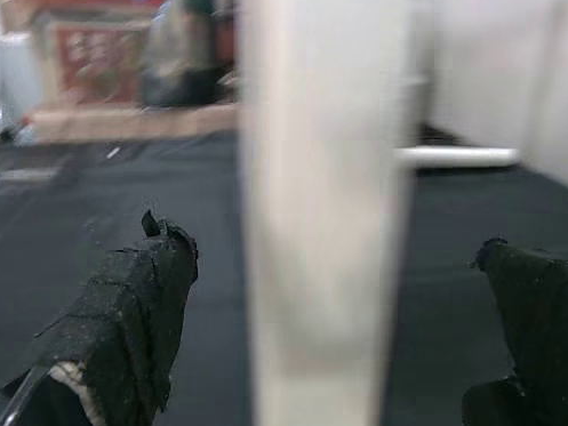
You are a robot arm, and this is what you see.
I'd like the distance from the camera to point column 78, row 123. Answer in a sentence.
=> Seen from the camera, point column 78, row 123 lies at a depth of 1087 mm.
Okay, point column 135, row 260 versus point column 143, row 110: which one's closer to the camera? Answer in a sentence.
=> For point column 135, row 260 versus point column 143, row 110, closer to the camera is point column 135, row 260.
What's the distance from my viewpoint to point column 71, row 18? Answer in a sentence.
=> Point column 71, row 18 sits 1031 mm from the camera.
Give me the depth of point column 126, row 47. Answer in a sentence.
=> The z-distance from the camera to point column 126, row 47 is 1074 mm.
what's the real distance point column 143, row 110 to point column 71, row 18
Answer in a sentence.
=> Point column 71, row 18 lies at a distance from point column 143, row 110 of about 243 mm.
